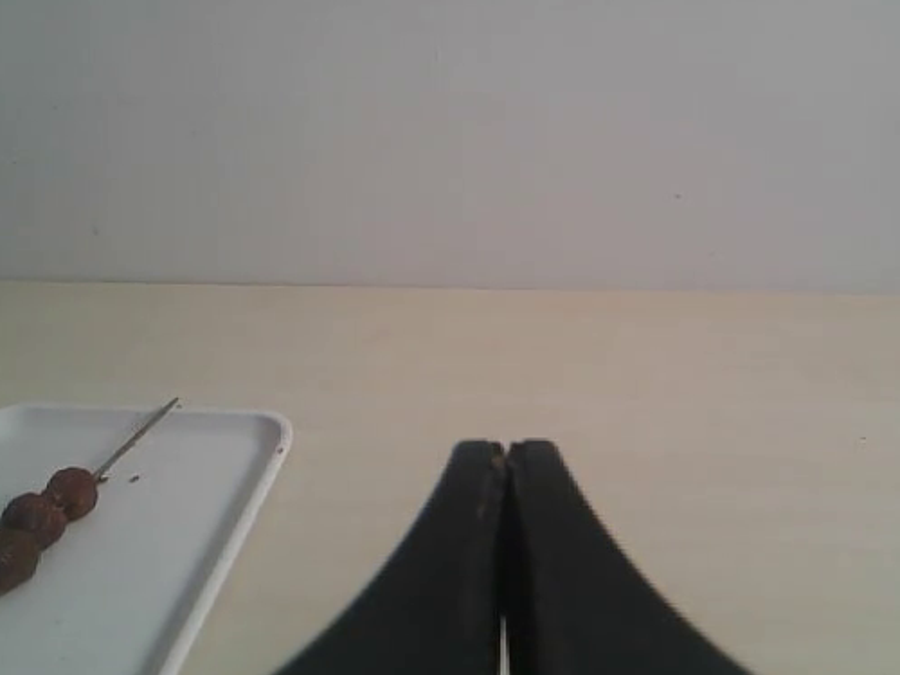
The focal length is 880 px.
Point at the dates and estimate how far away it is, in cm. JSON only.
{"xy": [33, 522], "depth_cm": 41.3}
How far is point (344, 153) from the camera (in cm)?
65.8
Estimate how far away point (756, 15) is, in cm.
58.9
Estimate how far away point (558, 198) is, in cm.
66.0
